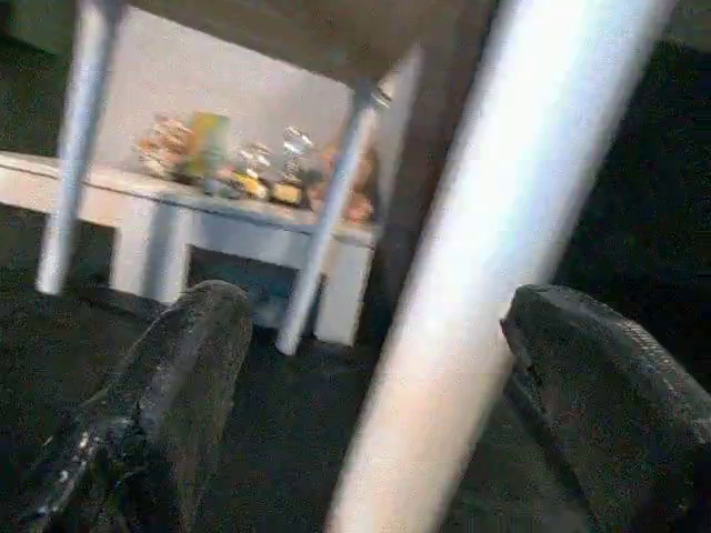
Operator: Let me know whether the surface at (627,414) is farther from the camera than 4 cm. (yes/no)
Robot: yes
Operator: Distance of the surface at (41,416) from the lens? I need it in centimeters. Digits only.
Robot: 31.4
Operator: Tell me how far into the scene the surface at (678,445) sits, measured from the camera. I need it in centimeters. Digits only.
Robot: 6.6
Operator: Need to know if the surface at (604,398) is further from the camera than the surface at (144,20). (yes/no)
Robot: no
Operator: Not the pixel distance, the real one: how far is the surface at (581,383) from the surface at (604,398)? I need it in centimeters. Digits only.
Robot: 0.7
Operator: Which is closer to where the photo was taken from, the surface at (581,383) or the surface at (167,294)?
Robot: surface at (581,383)
